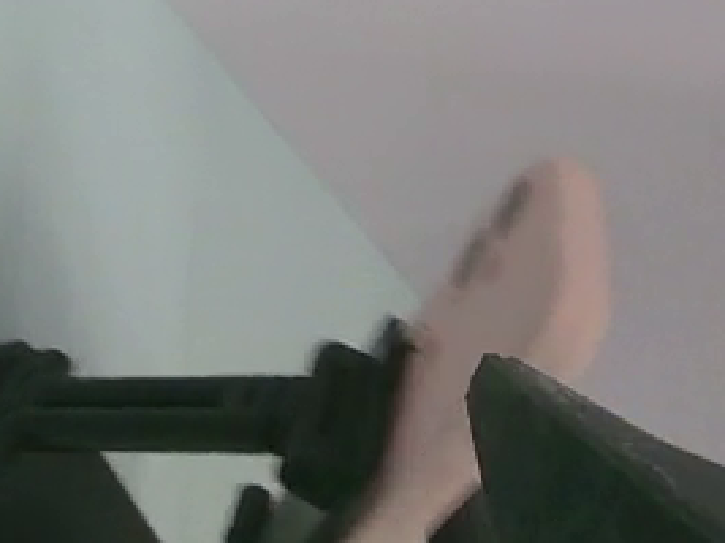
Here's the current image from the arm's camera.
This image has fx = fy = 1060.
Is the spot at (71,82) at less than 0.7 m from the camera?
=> Yes
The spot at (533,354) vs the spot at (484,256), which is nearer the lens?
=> spot at (533,354)
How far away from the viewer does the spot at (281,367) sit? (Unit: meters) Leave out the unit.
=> 0.503
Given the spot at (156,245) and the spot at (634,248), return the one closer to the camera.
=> spot at (156,245)
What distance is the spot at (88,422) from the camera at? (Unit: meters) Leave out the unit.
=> 0.278
